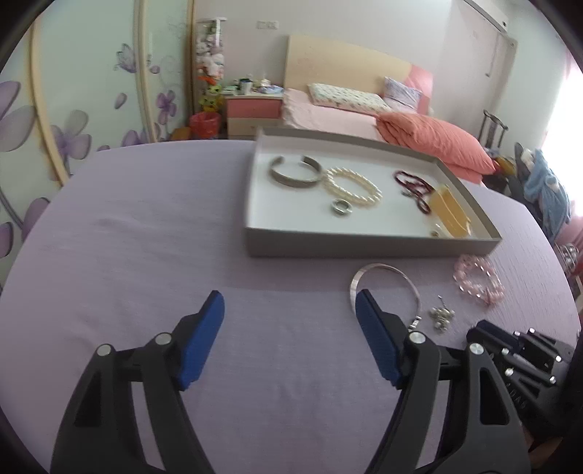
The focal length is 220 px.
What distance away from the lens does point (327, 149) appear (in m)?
0.32

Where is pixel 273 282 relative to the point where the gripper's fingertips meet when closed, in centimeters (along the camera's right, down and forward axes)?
(-1.3, 0.0, 4.5)

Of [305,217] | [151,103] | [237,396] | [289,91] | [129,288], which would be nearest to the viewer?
[237,396]

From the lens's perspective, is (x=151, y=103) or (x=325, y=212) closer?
(x=325, y=212)

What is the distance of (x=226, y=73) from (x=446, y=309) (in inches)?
86.91

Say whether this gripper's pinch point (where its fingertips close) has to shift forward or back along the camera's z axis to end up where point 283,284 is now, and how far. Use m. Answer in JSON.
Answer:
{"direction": "forward", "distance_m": 0.045}

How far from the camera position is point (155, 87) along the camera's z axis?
104.4cm

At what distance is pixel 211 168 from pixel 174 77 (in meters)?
1.73

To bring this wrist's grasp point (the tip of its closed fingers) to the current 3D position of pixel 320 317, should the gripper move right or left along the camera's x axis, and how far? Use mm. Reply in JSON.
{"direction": "right", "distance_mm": 23}

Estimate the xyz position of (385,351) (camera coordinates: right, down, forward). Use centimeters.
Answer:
(3.6, 4.3, 7.2)

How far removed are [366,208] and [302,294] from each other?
136mm

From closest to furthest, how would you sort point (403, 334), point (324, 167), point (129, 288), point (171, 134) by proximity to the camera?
point (403, 334)
point (129, 288)
point (324, 167)
point (171, 134)

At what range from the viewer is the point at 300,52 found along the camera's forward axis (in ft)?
4.70

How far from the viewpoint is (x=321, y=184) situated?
0.27 m

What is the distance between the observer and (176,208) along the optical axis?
0.715 feet

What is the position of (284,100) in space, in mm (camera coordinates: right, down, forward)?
(-50, -1073, 1510)

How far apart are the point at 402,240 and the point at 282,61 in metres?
2.07

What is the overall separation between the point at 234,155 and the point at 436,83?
258.7cm

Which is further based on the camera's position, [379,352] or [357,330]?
[357,330]

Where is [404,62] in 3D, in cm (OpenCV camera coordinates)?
(109.3, -167.3, 143.5)

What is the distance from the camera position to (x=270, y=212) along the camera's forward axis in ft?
0.74

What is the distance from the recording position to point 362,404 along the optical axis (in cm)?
11.6

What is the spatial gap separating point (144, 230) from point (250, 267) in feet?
0.39

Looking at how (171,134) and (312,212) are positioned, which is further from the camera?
(171,134)

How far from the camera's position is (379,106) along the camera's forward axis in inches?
56.86

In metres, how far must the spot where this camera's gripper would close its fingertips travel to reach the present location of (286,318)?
0.04

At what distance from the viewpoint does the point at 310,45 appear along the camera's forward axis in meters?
1.39
